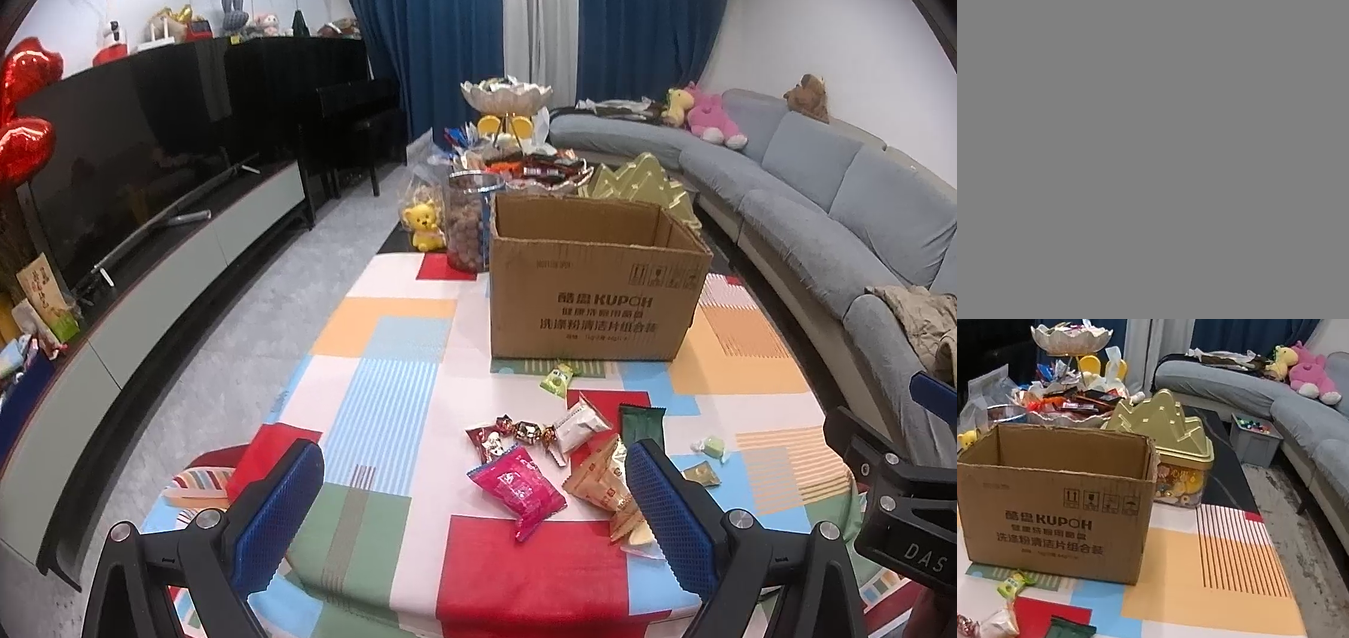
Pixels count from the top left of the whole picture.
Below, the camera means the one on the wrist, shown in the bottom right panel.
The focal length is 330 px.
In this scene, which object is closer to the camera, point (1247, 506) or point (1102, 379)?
point (1247, 506)

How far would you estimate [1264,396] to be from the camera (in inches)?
78.03

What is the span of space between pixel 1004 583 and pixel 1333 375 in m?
2.700

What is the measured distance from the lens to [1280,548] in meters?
1.216

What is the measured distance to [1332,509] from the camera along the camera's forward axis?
1.181 metres

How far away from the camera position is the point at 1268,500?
155.9 centimetres

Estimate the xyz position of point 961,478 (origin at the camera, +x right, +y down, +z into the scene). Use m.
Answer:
(-0.216, -0.009, 0.333)

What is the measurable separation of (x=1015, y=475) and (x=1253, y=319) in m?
2.797

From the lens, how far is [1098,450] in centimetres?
47.8

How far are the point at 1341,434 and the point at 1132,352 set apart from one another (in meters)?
1.828

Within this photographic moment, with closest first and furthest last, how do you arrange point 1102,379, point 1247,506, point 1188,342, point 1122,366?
point 1247,506, point 1102,379, point 1122,366, point 1188,342

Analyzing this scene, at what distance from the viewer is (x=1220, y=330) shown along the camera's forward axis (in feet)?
8.543

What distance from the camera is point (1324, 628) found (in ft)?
2.898

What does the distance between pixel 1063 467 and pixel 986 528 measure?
16.0cm

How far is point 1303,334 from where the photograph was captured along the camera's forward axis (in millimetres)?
2539

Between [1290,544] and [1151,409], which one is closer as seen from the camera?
[1151,409]

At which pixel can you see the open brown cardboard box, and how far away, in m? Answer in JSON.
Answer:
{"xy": [1055, 515], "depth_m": 0.358}

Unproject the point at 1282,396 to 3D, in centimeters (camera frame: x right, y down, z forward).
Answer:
(82.4, -55.6, 197.7)
